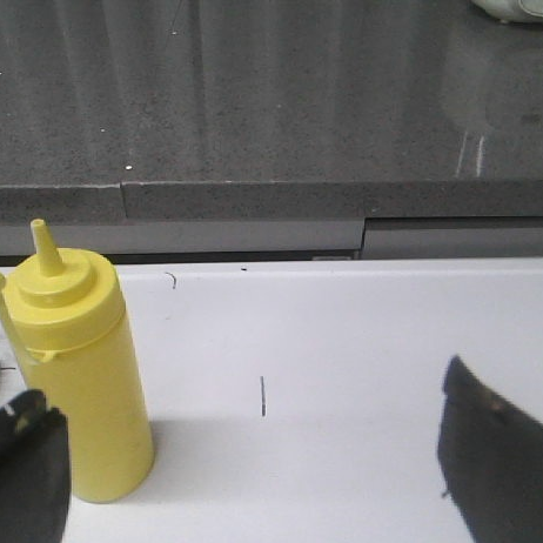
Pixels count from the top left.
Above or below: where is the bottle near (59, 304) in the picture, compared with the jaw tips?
The bottle near (59, 304) appears above the jaw tips in the picture.
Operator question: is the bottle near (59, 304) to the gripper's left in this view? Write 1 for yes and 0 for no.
1
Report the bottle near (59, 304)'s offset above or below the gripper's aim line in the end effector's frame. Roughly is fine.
Move 4cm down.
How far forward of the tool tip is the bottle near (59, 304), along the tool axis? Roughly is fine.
Estimated 16cm.
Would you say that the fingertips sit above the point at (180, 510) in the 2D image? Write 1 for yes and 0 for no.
1.
